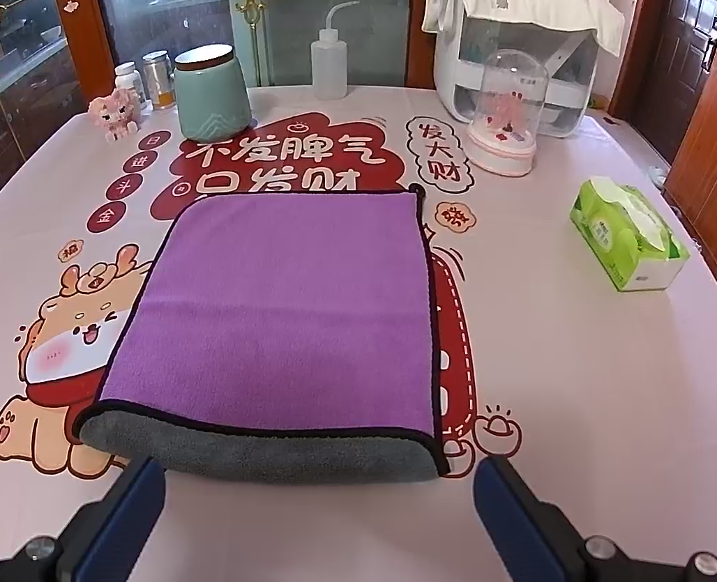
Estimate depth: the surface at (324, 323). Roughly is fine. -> The scene depth at the surface at (324, 323) is 38 centimetres.
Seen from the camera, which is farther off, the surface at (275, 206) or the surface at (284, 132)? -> Of the surface at (275, 206) and the surface at (284, 132), the more remote from the camera is the surface at (284, 132).
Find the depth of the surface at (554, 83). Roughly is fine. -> The scene depth at the surface at (554, 83) is 57 centimetres.
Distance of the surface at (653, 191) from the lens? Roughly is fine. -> The distance between the camera and the surface at (653, 191) comes out to 60 centimetres.
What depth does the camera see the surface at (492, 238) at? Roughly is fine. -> The surface at (492, 238) lies at roughly 47 centimetres from the camera.
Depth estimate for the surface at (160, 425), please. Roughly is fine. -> In this image, the depth of the surface at (160, 425) is roughly 28 centimetres.
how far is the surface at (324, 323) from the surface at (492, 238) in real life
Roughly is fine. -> The distance from the surface at (492, 238) to the surface at (324, 323) is 23 centimetres.
